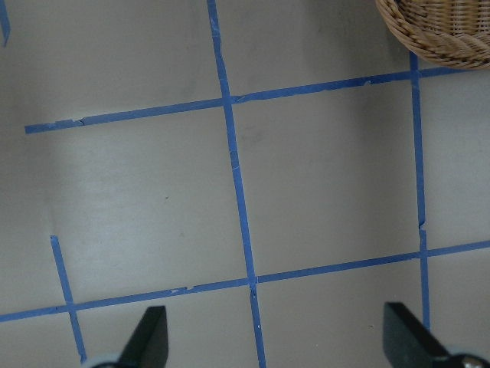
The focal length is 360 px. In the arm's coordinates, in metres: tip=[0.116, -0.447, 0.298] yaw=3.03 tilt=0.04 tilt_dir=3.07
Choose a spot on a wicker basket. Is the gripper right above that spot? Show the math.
Wicker basket: pixel (446, 32)
Spot straight below the gripper: (246, 203)
Offset right in the image ≈ 0.242 m
Offset up in the image ≈ 0.201 m
Image right, in the arm's axes = (cos(yaw), sin(yaw)) = (cos(3.03), sin(3.03)) = (-0.994, 0.111)
Image up, in the arm's axes = (-sin(yaw), cos(yaw)) = (-0.111, -0.994)
Move = offset right * image right + offset up * image up = 0.242 * (-0.994, 0.111) + 0.201 * (-0.111, -0.994) = (-0.263, -0.173) m
Target = tip + move = (0.116, -0.447) + (-0.263, -0.173) = (-0.147, -0.620) m
Length of the move = sqrt((-0.263)^2 + (-0.173)^2) = 0.315 m
Lined up (within 0.02 m)? 0.315 >= 0.02, so no
